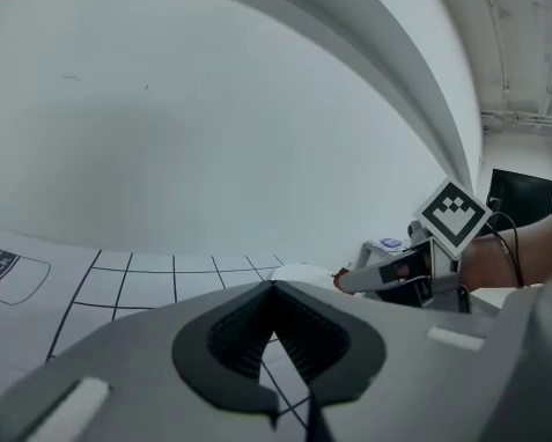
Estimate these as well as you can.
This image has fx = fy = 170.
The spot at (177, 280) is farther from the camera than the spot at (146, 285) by 1.2 inches.
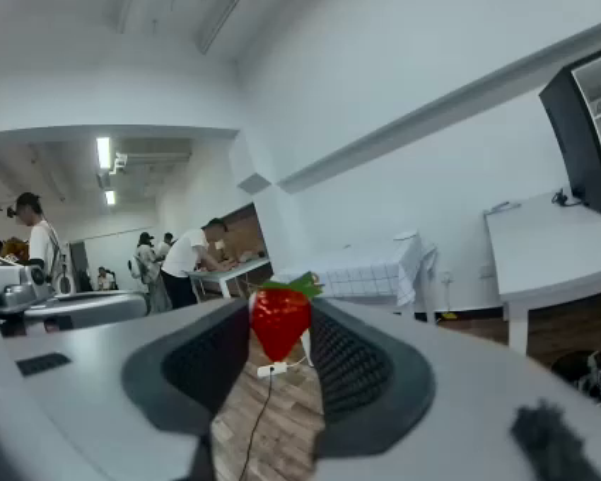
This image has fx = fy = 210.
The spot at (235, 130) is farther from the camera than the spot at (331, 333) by 71.9 inches.
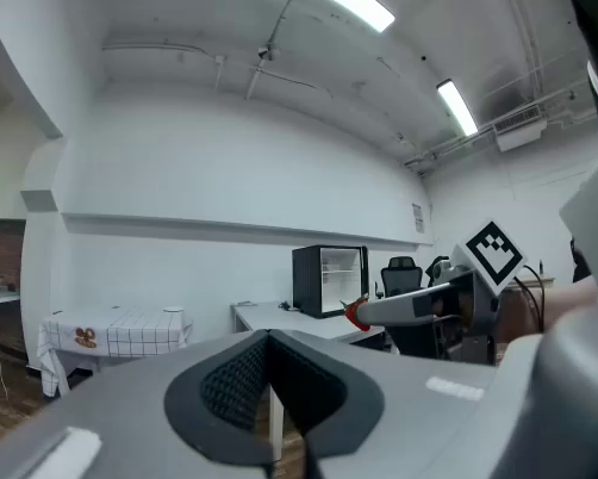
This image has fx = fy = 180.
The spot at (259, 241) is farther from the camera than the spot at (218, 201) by 11.7 inches.
